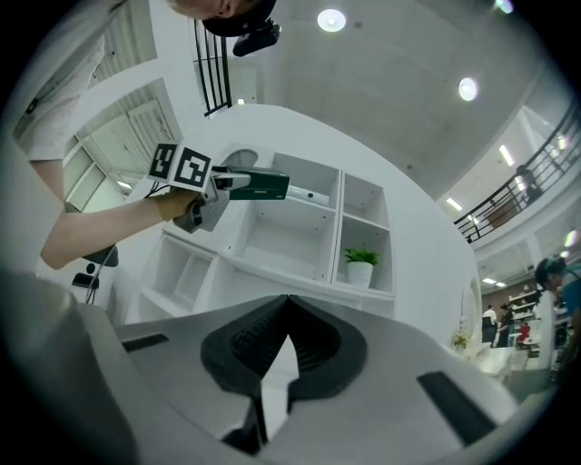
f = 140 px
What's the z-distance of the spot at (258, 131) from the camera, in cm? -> 128.0 cm
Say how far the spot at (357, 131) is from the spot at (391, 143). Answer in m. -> 0.950 m
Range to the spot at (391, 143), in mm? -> 2672 mm
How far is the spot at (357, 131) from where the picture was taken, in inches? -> 109.6 in
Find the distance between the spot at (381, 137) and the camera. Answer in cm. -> 267.8 cm
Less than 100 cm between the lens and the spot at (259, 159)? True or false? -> True
